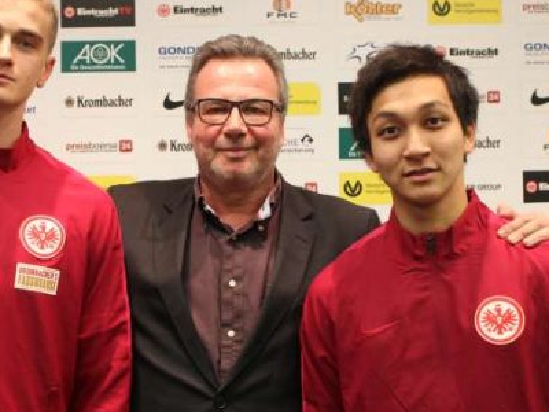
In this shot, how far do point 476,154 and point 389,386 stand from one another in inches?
67.0

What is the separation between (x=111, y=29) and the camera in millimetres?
3043

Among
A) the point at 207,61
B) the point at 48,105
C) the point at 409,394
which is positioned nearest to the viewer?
the point at 409,394

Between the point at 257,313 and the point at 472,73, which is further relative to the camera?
the point at 472,73

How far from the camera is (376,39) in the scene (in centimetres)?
312

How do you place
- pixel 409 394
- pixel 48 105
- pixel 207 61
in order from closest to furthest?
pixel 409 394
pixel 207 61
pixel 48 105

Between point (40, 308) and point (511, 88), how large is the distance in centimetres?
221

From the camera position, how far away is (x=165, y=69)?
306cm

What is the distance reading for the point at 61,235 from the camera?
1675 mm

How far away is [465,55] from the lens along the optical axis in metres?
3.14

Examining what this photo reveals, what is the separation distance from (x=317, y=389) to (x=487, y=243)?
1.63 ft

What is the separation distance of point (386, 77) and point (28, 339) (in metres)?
0.97

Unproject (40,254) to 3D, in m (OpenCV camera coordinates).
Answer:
(-0.50, 0.10, 1.64)

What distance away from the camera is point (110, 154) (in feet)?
9.97

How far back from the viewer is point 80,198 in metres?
1.74

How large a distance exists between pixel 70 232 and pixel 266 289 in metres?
0.49

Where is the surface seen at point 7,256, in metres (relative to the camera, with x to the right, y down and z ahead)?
(-0.56, 0.11, 1.61)

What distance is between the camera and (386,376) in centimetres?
165

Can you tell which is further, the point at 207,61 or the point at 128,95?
the point at 128,95

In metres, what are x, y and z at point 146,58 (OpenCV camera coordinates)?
(-0.51, -0.59, 3.05)

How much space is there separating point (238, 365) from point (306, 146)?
146 cm

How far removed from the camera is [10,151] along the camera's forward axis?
1699 millimetres

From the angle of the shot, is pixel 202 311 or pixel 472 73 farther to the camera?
pixel 472 73
